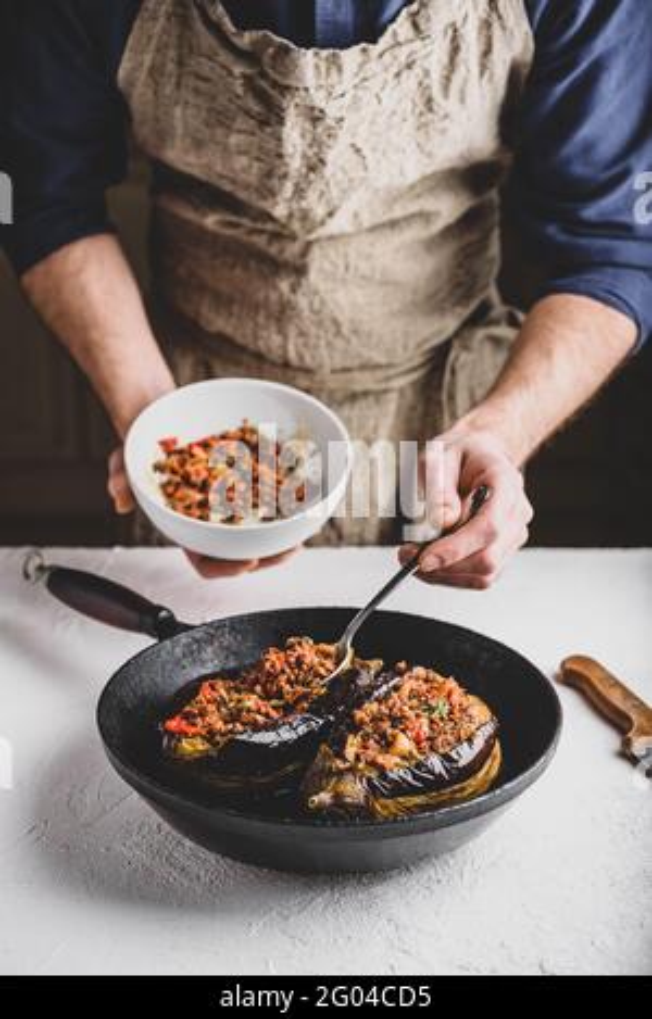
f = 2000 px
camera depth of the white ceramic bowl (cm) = 136
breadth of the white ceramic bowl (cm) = 15
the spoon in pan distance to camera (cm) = 115
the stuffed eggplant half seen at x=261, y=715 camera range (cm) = 107
